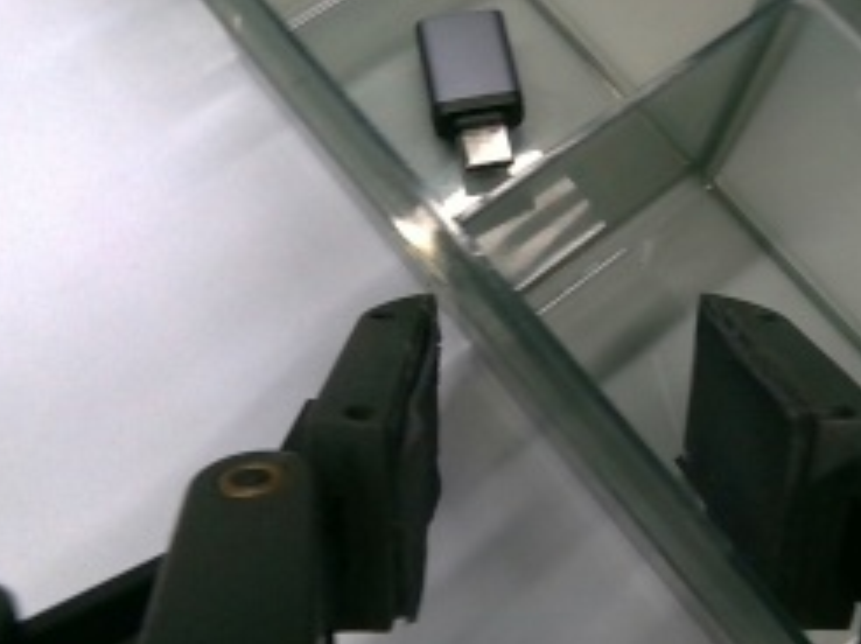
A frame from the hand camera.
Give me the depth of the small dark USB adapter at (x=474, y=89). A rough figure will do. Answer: ~12 cm.
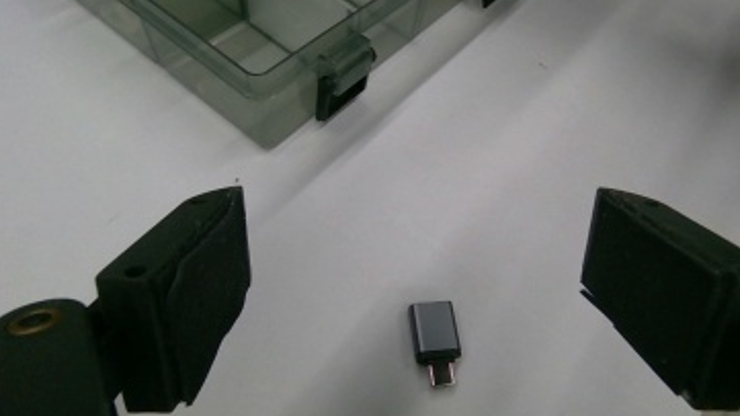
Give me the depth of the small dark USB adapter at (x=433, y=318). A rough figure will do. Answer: ~14 cm.
